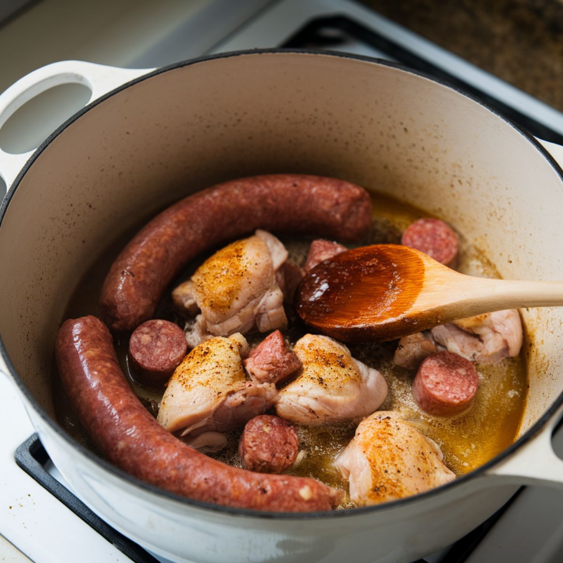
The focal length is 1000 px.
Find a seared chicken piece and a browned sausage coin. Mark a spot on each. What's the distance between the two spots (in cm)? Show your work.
Seared chicken piece: at (391, 461), depth ≈ 47.3 cm
Browned sausage coin: at (445, 384), depth ≈ 51.9 cm
Gap across the image ≈ 4.6 cm
Depth gap = 51.9 − 47.3 = 4.6 cm
Straight-line distance = √(gap across the image² + depth gap²) = √(4.6² + 4.6²) = 6.5 cm
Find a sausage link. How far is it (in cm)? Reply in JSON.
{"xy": [158, 445], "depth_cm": 45.7}
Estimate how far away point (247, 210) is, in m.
0.572
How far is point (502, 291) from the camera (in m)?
0.490
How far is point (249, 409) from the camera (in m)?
0.502
